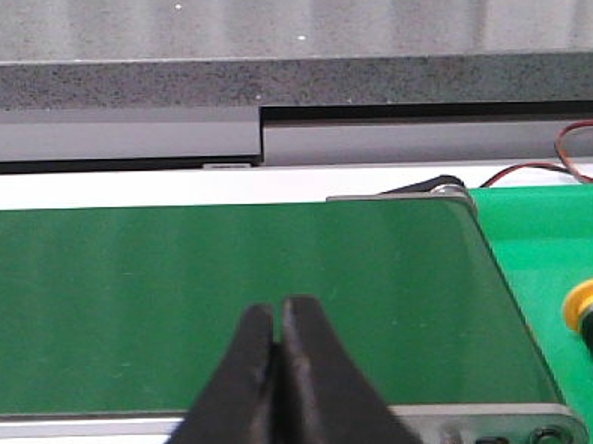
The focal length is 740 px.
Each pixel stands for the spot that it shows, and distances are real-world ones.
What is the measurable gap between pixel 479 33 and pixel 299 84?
5.95 inches

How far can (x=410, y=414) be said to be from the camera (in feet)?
0.871

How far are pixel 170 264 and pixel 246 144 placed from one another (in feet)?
0.807

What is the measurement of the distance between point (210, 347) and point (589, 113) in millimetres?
405

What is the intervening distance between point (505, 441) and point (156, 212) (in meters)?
0.204

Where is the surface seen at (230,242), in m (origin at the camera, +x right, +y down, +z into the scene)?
(-0.032, 0.010, 0.361)

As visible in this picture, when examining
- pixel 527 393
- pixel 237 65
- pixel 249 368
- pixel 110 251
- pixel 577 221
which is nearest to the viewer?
pixel 249 368

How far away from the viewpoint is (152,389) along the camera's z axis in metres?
0.278

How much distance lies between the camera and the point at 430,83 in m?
0.540

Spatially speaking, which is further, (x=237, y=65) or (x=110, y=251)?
(x=237, y=65)

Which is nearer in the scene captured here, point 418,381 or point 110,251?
point 418,381

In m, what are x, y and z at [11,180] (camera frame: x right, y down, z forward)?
(-0.221, -0.032, 0.566)

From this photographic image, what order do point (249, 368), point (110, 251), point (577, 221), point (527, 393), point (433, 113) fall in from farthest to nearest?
point (433, 113)
point (577, 221)
point (110, 251)
point (527, 393)
point (249, 368)

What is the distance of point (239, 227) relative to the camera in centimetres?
37.3

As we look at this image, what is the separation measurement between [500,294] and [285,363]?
0.808 feet

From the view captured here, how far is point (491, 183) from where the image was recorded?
51.6 cm

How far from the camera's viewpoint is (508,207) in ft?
1.571

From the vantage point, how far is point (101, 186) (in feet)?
1.832

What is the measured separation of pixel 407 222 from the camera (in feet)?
1.231

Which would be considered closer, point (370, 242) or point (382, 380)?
point (382, 380)

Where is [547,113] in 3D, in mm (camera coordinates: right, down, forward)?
(194, -85, 575)

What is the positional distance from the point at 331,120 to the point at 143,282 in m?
0.278

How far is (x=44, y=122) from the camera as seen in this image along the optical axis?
0.557 metres
